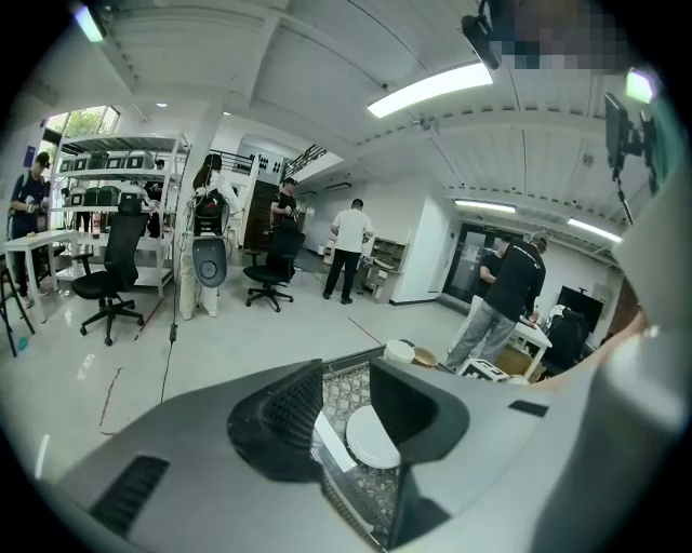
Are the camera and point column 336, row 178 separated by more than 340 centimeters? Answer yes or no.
yes
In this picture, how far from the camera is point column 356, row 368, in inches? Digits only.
20.6
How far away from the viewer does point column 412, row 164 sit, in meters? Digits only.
2.679
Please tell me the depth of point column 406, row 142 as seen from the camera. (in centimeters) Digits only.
185.3
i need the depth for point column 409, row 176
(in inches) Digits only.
123.8
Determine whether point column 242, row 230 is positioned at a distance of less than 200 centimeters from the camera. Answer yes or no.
no
